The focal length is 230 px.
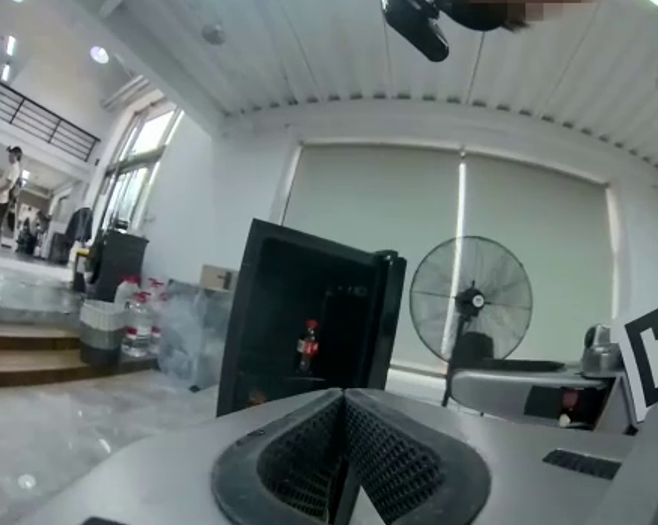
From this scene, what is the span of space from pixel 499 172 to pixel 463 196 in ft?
1.632

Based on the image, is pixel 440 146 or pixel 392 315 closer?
pixel 392 315

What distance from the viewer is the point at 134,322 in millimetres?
1504

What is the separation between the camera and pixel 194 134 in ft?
9.149

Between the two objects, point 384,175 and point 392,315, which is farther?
point 384,175

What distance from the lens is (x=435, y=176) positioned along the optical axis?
1.992m

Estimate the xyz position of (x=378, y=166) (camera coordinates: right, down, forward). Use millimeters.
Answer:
(490, -971, 2169)

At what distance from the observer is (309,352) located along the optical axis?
2.011 ft

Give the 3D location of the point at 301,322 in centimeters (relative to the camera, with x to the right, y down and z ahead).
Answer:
(-10.3, 22.6, 83.4)

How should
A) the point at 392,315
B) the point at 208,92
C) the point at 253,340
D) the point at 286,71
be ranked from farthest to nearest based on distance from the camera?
the point at 208,92 > the point at 286,71 > the point at 253,340 > the point at 392,315

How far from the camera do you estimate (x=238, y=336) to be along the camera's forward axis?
0.463 meters

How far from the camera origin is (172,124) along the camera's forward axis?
11.316 ft

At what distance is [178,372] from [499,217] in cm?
303.7

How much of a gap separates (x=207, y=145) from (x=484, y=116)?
3188mm

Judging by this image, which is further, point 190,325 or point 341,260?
point 190,325

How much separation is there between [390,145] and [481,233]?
49.44 inches

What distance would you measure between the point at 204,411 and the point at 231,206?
1.929m

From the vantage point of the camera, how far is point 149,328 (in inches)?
65.26

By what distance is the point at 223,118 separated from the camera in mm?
2534

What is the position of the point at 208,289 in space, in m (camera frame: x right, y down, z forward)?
(-0.892, 0.192, 1.572)

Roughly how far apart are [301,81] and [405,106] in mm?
1045

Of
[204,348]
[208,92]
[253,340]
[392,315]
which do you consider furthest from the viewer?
[208,92]

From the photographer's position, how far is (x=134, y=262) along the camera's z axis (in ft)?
6.853
